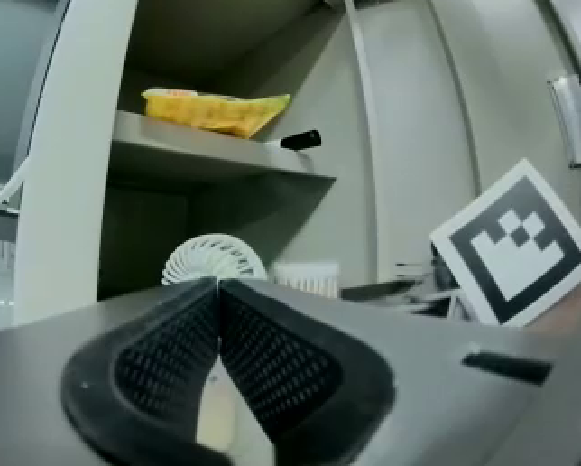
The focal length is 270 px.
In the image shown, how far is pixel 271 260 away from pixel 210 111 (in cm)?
26.5

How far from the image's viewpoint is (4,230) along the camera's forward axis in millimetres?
466

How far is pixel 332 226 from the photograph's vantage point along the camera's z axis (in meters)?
0.331

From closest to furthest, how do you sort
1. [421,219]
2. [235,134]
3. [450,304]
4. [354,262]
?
[450,304] < [235,134] < [421,219] < [354,262]

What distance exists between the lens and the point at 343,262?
0.324 meters

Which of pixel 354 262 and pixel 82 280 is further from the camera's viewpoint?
pixel 354 262

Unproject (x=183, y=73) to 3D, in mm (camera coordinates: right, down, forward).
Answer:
(-213, -325, 462)

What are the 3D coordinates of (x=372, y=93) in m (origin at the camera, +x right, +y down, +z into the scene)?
(0.099, -0.150, 0.284)

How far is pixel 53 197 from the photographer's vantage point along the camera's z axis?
73mm

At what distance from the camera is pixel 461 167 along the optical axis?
0.255 meters

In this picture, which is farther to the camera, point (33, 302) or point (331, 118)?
point (331, 118)

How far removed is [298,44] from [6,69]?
876mm

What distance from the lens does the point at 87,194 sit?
0.082 m

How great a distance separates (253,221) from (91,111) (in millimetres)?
345

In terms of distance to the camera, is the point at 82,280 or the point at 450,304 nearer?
the point at 82,280

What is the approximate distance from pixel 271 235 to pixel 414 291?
25.8 centimetres

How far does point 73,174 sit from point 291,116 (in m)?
0.332

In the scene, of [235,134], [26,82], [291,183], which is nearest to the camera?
[235,134]

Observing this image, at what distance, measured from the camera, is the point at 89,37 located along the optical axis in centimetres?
7.1

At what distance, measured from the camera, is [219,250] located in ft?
0.515

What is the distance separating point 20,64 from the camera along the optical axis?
0.451m

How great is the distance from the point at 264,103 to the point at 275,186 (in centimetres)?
21.6

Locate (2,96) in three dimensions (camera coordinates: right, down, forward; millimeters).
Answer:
(-827, -343, 440)
